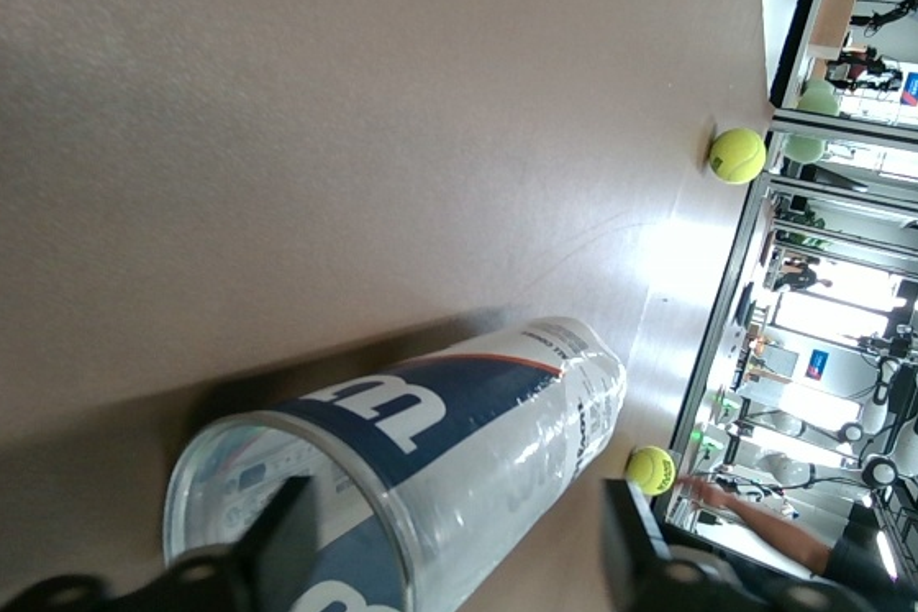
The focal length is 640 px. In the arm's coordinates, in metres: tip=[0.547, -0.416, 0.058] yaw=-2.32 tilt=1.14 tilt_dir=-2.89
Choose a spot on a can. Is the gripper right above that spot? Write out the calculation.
Can: at (459, 442)
Where the gripper would land: (458, 526)
Error right in the image ≈ 0.018 m
Error up in the image ≈ 0.009 m
Image right, in the arm's axes = (cos(yaw), sin(yaw)) = (cos(-2.32), sin(-2.32)) = (-0.681, -0.732)
Image up, in the arm's axes = (-sin(yaw), cos(yaw)) = (0.732, -0.681)
Move = error right × image right + error up × image up = 0.018 × (-0.681, -0.732) + 0.009 × (0.732, -0.681) = (-0.006, -0.019) m
Goal = tip + move = (0.547, -0.416) + (-0.006, -0.019) = (0.541, -0.435) m
Distance to move = √((-0.006)² + (-0.019)²) = 0.01992 m
Lined up (within 0.02 m)? 0.01992 < 0.02, so yes
